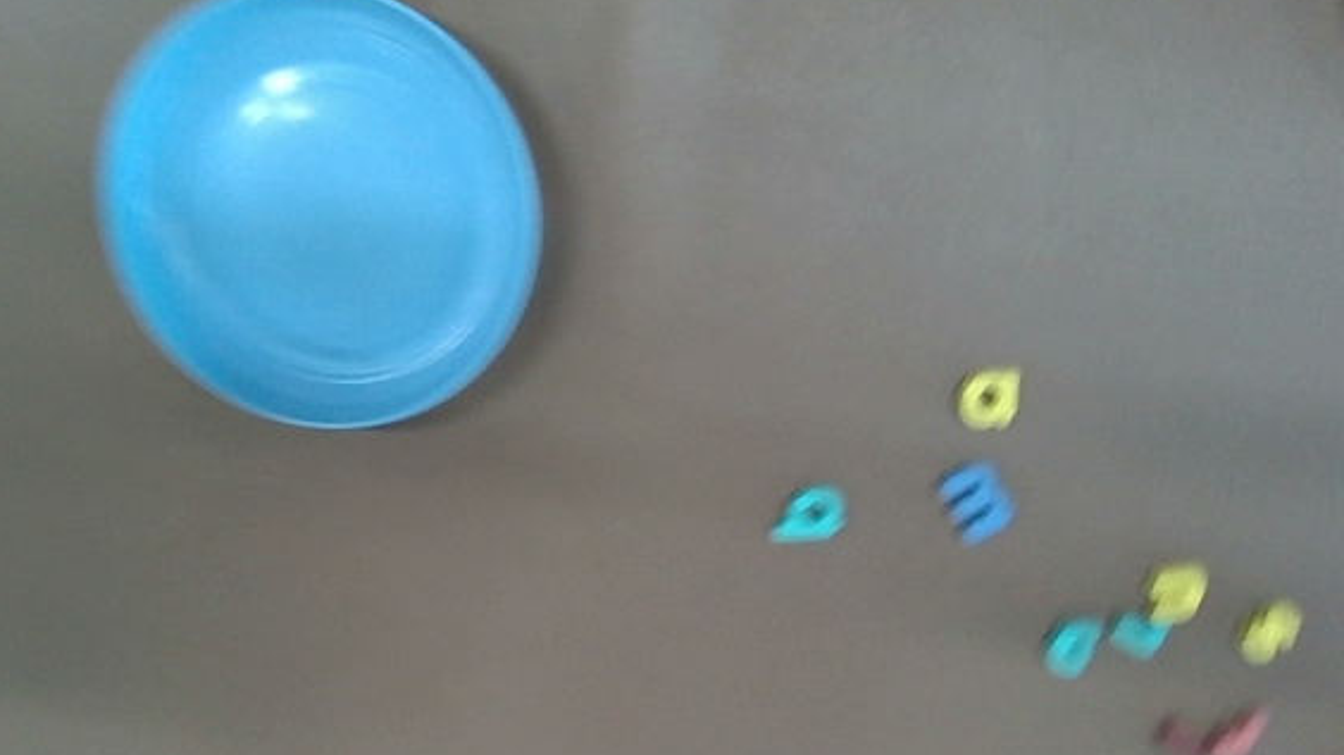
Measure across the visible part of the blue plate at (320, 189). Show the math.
True size ≈ 20.1 cm
Opposite edges: (101, 203), (539, 203)
Size in the image = 539 - 101 = 438 px
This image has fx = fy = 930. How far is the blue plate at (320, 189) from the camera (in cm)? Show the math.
Depth = focal length × true size / size in the image = 930 × 20.1 / 438 = 42.7 cm
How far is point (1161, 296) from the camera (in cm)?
42.8
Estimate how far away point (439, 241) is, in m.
0.43
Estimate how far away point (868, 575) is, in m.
0.48
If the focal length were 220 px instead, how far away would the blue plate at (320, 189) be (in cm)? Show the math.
Depth = focal length × true size / size in the image = 220 × 20.1 / 438 = 10.1 cm
